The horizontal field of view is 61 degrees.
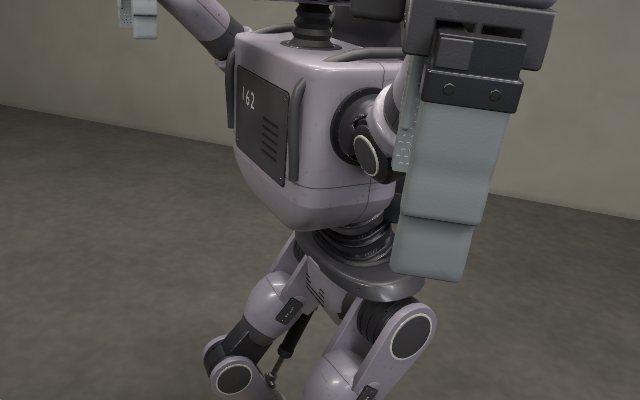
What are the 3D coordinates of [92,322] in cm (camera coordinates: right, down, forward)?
(-84.9, 45.7, 203.1)

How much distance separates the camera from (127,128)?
423.4 cm

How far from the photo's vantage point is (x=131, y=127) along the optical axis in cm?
424.6

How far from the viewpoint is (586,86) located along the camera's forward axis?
3181 mm

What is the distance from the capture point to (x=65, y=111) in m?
4.382

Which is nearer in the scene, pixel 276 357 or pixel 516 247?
pixel 276 357

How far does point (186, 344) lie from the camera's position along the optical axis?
1960 mm

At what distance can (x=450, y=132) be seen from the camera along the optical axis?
7.32 inches

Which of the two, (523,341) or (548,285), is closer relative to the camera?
(523,341)

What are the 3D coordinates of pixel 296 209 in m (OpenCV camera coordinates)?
(-0.036, 0.015, 0.831)

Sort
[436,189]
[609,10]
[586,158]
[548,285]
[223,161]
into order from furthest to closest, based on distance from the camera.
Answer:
1. [223,161]
2. [586,158]
3. [609,10]
4. [548,285]
5. [436,189]

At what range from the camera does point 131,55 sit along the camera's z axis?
4.016 meters

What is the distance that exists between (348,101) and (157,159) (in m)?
3.122

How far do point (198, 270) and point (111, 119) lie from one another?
2352mm

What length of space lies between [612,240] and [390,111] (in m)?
2.914

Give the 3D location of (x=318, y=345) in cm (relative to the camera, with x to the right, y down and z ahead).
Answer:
(-0.6, 53.9, 201.4)

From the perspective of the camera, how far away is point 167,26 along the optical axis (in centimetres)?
384.5

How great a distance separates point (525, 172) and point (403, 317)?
2.787 metres

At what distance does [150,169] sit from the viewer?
11.436 feet

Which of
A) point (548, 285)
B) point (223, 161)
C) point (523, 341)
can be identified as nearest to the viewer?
point (523, 341)

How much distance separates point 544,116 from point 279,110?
2895 mm

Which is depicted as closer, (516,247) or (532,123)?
(516,247)

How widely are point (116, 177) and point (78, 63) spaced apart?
139.5cm
